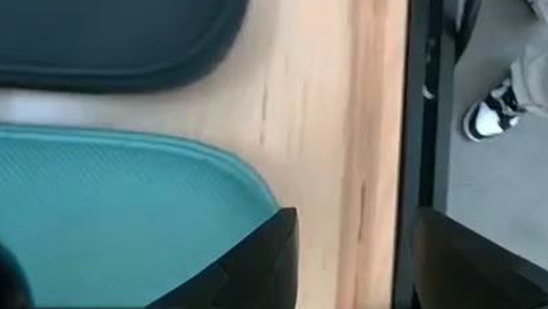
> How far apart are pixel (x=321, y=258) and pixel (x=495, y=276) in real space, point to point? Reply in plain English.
8.9 cm or so.
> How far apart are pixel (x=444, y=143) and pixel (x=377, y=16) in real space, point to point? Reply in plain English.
5.3 cm or so.
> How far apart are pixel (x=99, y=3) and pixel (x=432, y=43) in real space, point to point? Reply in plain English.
11.2 cm or so.
